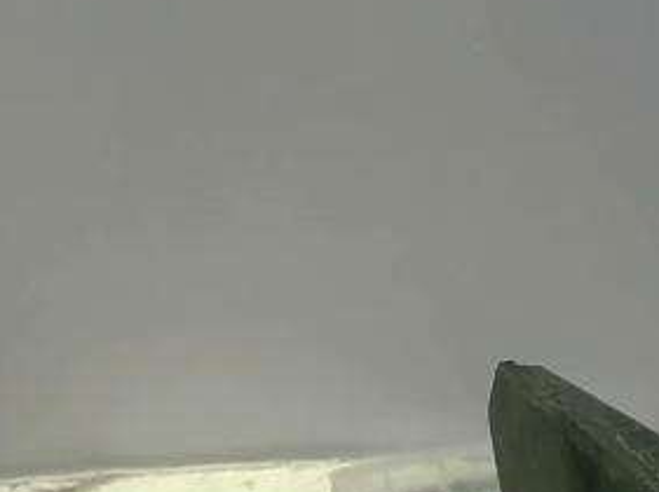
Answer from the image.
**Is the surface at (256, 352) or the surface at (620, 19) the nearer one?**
The surface at (620, 19).

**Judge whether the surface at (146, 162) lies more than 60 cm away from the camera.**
Yes.

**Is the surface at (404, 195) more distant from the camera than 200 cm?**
No.

